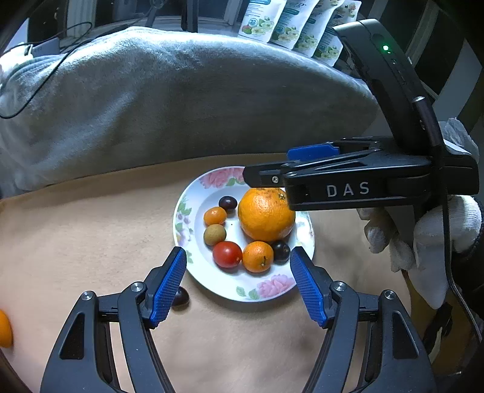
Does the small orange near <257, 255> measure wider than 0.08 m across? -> no
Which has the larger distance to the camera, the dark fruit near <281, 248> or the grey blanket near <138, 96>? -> the dark fruit
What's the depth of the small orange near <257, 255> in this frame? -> 0.195 m
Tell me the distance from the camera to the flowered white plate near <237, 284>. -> 0.186 m
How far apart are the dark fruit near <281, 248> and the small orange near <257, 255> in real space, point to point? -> 0.034 m
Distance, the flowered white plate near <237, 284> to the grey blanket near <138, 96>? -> 0.226 m
